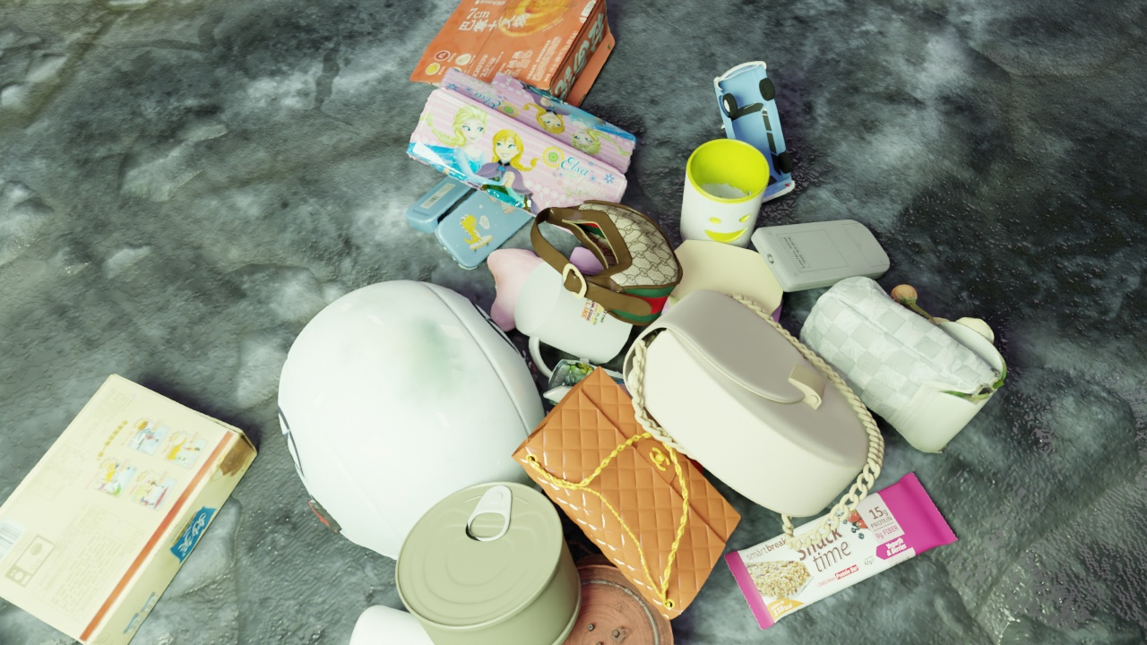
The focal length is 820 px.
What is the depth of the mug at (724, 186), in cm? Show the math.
Opposite edges: (724, 138), (724, 243)
Real span ≈ 11.1 cm
Span in the image = 243 − 138 = 105 px
Depth = focal length × real span ÷ span in the image = 820 × 11.1 ÷ 105 = 86.7 cm
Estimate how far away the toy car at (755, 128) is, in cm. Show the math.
Opposite edges: (738, 65), (770, 201)
Real span ≈ 15.3 cm
Span in the image = √((770 − 738)² + (201 − 65)²) = 140 px
Depth = focal length × real span ÷ span in the image = 820 × 15.3 ÷ 140 = 89.6 cm
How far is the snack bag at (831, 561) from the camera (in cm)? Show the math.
Opposite edges: (742, 592), (935, 504)
Real span ≈ 18.7 cm
Span in the image = √((935 − 742)² + (592 − 504)²) = 212 px
Depth = focal length × real span ÷ span in the image = 820 × 18.7 ÷ 212 = 72.3 cm
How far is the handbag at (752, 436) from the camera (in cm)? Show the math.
Opposite edges: (650, 324), (861, 501)
Real span ≈ 23.8 cm
Span in the image = √((861 − 650)² + (501 − 324)²) = 275 px
Depth = focal length × real span ÷ span in the image = 820 × 23.8 ÷ 275 = 71.0 cm
